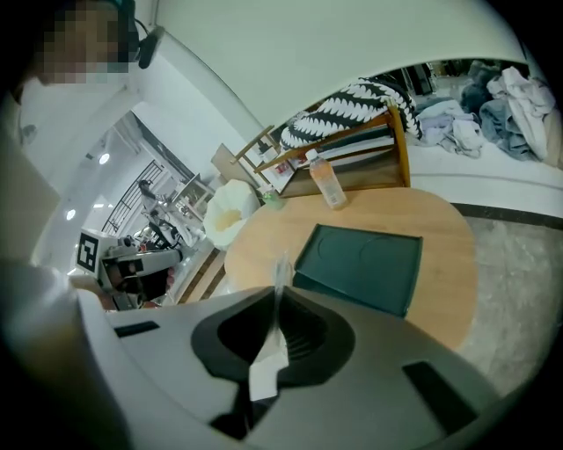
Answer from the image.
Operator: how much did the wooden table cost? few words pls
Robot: Can't tell from the photo.
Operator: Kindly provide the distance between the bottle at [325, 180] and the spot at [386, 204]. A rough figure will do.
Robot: Just about 202 mm.
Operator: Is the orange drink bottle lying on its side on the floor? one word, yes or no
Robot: No
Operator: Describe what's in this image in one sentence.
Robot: A fisheye view past a gripper shows a rounded wooden table with a dark green tray and a bottle of orange-coloured drink on it, with a wooden chair and a pile of clothes behind.
